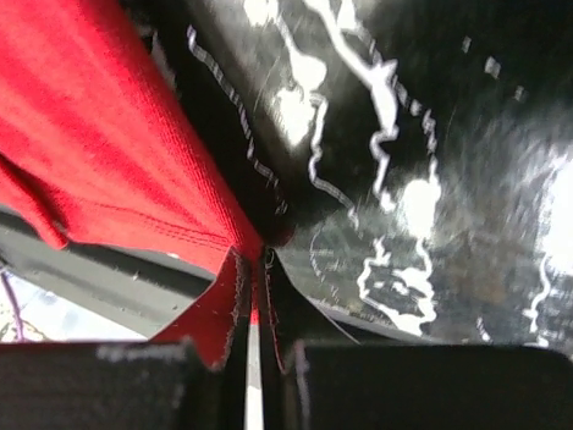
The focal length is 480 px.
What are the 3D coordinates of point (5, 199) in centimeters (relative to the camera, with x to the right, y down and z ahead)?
(-14.9, -0.8, 24.4)

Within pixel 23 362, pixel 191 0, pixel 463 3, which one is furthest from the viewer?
pixel 191 0

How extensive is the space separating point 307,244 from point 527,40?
0.297ft

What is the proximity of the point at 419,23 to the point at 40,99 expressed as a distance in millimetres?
109

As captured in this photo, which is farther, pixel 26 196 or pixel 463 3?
pixel 26 196

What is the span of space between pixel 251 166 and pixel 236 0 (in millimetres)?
50

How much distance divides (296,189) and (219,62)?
40 mm

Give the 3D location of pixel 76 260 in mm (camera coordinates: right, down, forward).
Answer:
(-137, 30, 306)

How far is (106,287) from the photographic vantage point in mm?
322

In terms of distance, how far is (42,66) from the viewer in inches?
4.71

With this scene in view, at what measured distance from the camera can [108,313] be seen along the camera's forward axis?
0.387 metres

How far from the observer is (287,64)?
0.305ft

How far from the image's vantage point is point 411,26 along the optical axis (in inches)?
2.96

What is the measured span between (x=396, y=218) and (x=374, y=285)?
0.038 meters

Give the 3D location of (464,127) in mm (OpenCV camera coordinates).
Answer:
(32, -16, 86)

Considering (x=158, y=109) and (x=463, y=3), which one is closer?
(x=463, y=3)

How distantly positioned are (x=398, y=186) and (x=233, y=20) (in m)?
0.050

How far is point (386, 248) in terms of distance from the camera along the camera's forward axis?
5.09 inches

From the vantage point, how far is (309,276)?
165mm

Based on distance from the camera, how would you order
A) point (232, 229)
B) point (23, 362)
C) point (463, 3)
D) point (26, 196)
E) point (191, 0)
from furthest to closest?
point (26, 196)
point (232, 229)
point (191, 0)
point (463, 3)
point (23, 362)

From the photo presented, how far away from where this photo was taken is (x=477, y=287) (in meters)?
0.124

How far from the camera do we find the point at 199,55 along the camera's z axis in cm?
10.3

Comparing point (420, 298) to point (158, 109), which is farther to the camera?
point (420, 298)
